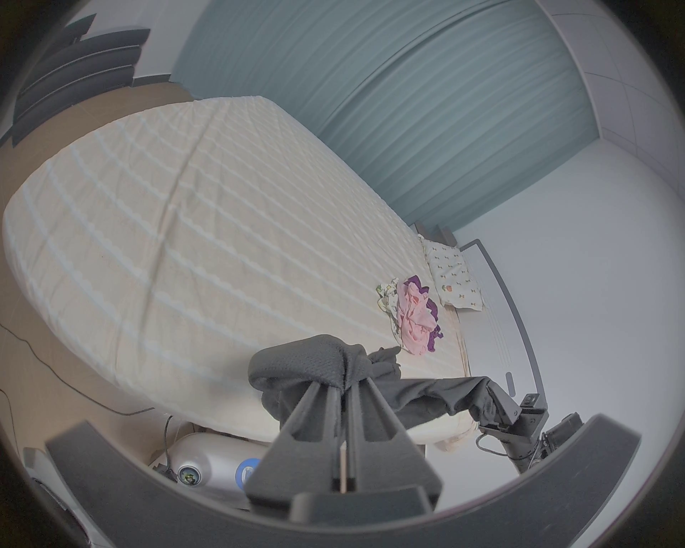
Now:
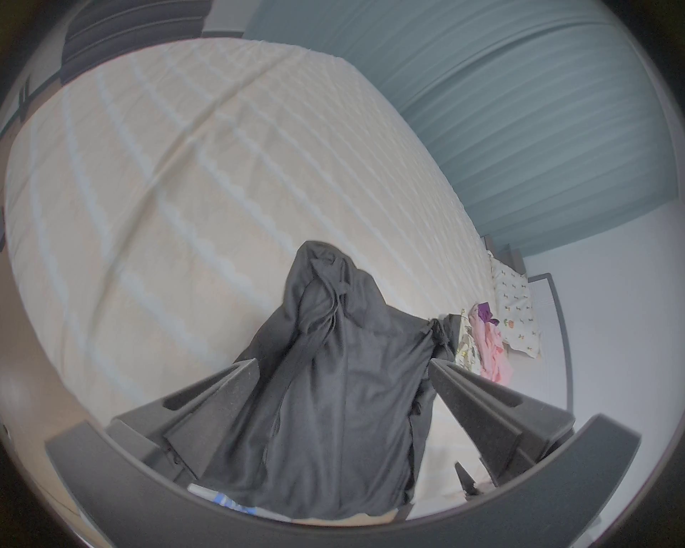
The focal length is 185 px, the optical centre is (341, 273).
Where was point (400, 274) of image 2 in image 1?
[326, 267]
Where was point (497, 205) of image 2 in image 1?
[418, 194]
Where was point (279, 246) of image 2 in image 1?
[241, 264]
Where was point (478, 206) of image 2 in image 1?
[402, 199]
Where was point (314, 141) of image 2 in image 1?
[248, 189]
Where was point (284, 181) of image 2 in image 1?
[235, 224]
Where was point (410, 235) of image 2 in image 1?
[331, 239]
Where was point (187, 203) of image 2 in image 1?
[183, 249]
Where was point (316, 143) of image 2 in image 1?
[251, 190]
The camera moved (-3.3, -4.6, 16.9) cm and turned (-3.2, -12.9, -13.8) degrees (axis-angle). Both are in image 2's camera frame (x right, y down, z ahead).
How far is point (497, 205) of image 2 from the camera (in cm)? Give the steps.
In image 1: (418, 194)
Lens distortion: too large to triangulate
Depth ≈ 115.7 cm
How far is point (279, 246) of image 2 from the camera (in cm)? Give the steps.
In image 1: (241, 264)
Lens distortion: too large to triangulate
Depth ≈ 22.0 cm
